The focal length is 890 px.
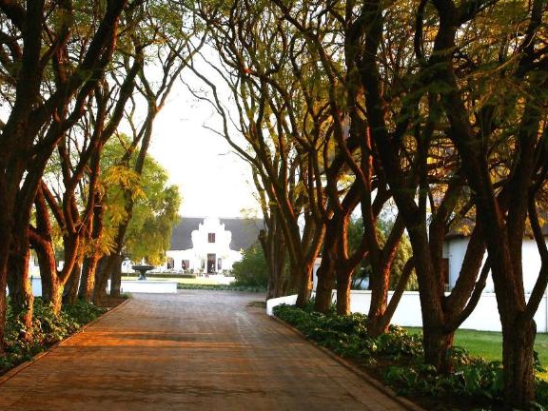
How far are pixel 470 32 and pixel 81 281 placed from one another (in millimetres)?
22287

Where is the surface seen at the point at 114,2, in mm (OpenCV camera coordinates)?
(-2001, -2558, 11035)

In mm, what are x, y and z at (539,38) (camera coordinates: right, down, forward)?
(2662, -1682, 9198)

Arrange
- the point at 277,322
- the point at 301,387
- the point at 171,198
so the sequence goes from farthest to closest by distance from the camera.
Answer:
the point at 171,198 > the point at 277,322 > the point at 301,387

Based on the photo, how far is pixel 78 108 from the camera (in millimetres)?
13477

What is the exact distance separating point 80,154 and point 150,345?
5.52 metres

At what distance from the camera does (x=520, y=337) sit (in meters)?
9.22

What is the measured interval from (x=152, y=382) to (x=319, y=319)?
364 inches

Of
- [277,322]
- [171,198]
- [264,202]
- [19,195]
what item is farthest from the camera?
[171,198]

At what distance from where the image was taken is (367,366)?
1354cm

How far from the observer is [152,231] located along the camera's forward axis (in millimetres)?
46093

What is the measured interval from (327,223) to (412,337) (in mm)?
5284

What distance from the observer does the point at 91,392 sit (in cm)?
1029

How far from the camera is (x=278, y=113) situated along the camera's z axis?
800 inches

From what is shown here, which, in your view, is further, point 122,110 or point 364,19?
point 122,110

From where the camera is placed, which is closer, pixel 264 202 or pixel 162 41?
pixel 162 41

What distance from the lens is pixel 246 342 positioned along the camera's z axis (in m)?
17.9

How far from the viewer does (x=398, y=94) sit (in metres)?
11.3

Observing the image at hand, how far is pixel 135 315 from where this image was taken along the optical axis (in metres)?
25.7

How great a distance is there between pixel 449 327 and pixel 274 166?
14.6 m

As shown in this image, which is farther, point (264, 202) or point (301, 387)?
point (264, 202)

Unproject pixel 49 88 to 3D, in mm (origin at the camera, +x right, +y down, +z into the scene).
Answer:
(-4339, -2279, 16934)

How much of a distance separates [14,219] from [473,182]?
26.0 feet
